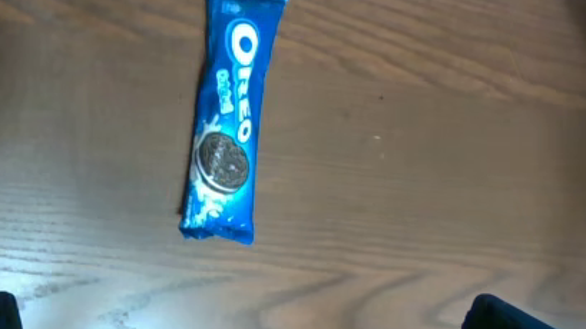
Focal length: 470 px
What depth would a depth sensor at the camera report for the point at (43, 146)?
a) 17.2 centimetres b) 31.1 centimetres
Answer: b)
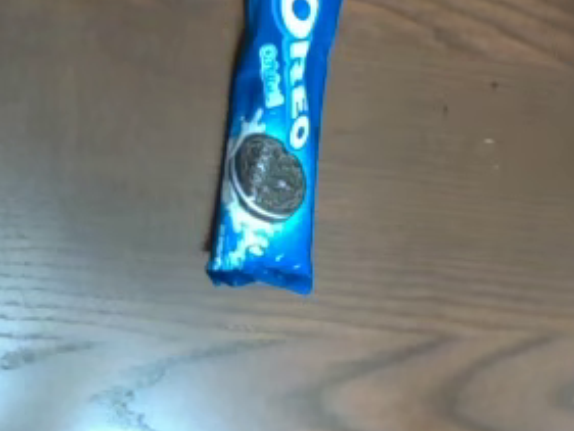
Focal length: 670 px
What depth would a depth sensor at the camera report for the point at (523, 156)?
a) 114.7 centimetres b) 70.0 centimetres c) 187.9 centimetres d) 42.7 centimetres
Answer: d)
